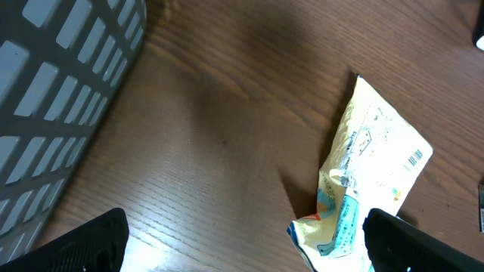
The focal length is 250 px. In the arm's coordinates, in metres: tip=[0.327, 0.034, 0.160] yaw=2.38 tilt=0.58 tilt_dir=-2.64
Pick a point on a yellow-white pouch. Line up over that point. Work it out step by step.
Yellow-white pouch: at (380, 154)
Where the gripper would land: (211, 181)
Gap right in the picture ≈ 0.166 m
Gap up in the picture ≈ 0.030 m
Picture right, in the arm's axes = (cos(yaw), sin(yaw)) = (cos(2.38), sin(2.38)) = (-0.724, 0.690)
Picture up, in the arm's axes = (-sin(yaw), cos(yaw)) = (-0.690, -0.724)
Move = gap right · picture right + gap up · picture up = 0.166 · (-0.724, 0.690) + 0.030 · (-0.690, -0.724) = (-0.141, 0.093) m
Target = tip + move = (0.327, 0.034) + (-0.141, 0.093) = (0.186, 0.127) m
Distance to move = √((-0.141)² + 0.093²) = 0.169 m
Lined up already (within 0.02 m)? 0.169 ≥ 0.02, so no
